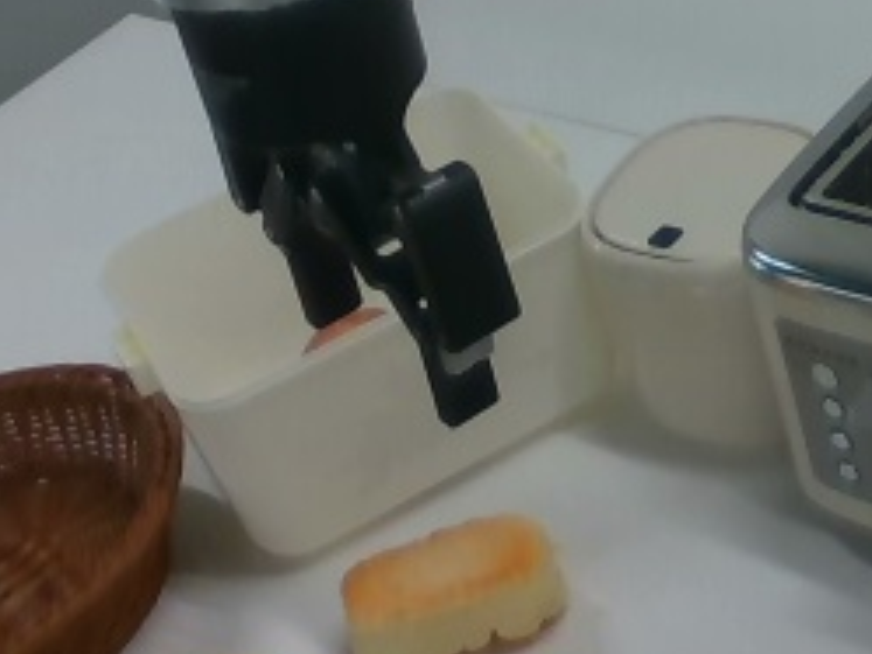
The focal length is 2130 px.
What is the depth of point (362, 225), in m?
0.702
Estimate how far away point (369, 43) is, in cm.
67.0
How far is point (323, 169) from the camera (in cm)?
70.5
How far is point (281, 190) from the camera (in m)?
0.723
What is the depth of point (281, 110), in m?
0.668
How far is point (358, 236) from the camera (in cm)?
69.9
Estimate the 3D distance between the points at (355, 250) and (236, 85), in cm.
7.1
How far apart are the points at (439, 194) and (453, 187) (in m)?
0.005
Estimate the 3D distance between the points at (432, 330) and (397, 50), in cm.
9.3
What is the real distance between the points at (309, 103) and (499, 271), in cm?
8.1
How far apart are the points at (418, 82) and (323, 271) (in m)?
0.123
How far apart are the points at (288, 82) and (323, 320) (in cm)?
15.7
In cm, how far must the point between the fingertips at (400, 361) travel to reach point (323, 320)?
4.4
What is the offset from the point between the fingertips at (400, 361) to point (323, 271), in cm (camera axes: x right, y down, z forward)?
-3.1, -3.1, 2.0
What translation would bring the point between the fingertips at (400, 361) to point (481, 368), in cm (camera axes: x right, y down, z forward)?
3.3, -0.3, -5.1
